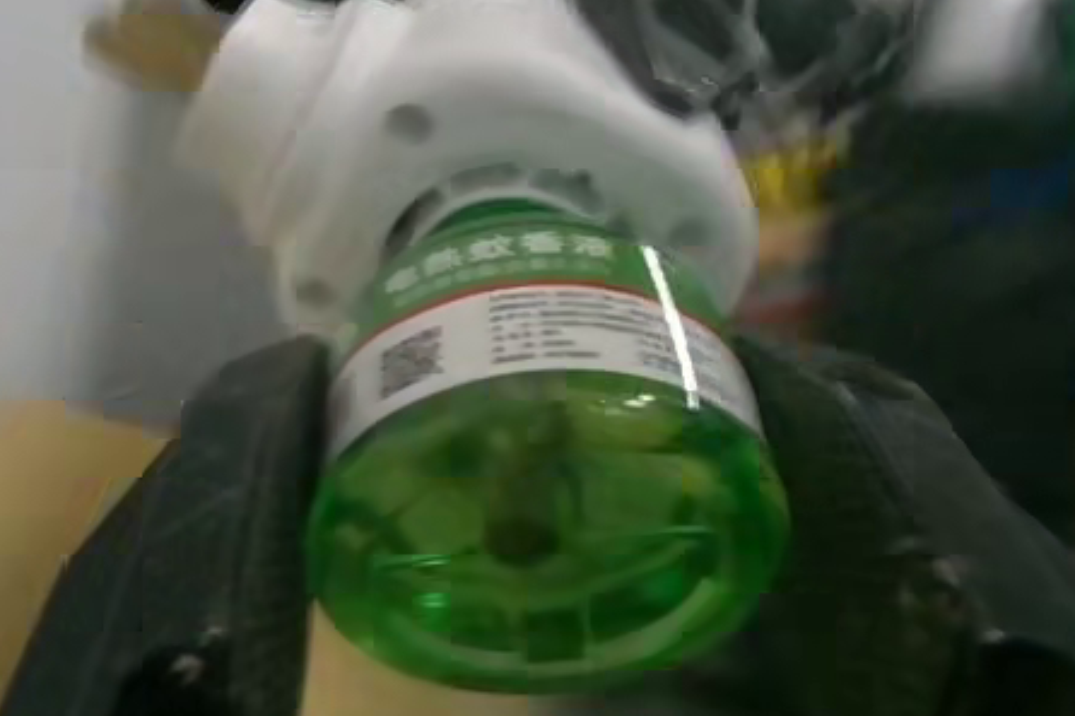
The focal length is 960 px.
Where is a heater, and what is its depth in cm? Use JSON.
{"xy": [478, 104], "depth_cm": 10.9}
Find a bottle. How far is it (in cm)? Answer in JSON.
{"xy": [543, 478], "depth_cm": 7.7}
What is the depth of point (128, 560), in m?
0.06
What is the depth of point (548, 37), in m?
0.12
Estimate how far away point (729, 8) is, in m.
0.13
